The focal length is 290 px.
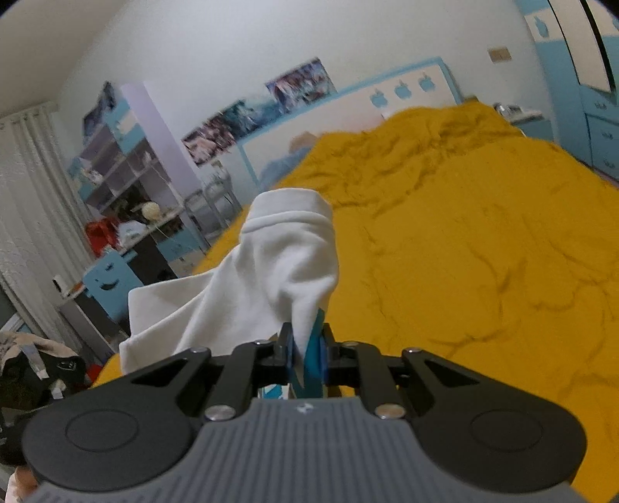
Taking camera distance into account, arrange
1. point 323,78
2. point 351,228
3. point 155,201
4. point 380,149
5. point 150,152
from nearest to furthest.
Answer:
point 351,228, point 380,149, point 323,78, point 150,152, point 155,201

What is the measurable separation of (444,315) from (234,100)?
2.107 m

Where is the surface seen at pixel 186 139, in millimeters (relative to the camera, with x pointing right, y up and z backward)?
(-1009, 1021, -2148)

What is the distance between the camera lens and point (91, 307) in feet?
6.031

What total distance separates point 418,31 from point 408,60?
0.235 meters

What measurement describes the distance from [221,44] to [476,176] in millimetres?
1986

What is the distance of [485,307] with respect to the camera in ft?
1.277

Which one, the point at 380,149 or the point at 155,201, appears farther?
the point at 155,201

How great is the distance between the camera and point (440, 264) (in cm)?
53.1

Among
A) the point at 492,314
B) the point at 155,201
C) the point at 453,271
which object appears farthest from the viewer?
the point at 155,201

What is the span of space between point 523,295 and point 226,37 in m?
2.308

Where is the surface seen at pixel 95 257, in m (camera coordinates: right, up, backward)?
(-2.179, 0.035, -2.421)

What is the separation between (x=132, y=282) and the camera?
6.234 ft

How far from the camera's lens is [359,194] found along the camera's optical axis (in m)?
1.175

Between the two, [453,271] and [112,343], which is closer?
[453,271]

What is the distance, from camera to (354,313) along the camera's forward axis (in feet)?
1.808

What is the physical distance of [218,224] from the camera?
6.950ft

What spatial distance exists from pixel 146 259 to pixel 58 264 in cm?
96.8

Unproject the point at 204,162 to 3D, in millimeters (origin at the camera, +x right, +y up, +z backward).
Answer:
(-849, 824, -2238)

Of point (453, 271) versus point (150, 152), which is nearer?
point (453, 271)

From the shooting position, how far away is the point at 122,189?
91.56 inches

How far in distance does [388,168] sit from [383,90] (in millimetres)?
816

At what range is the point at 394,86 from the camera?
1.576m
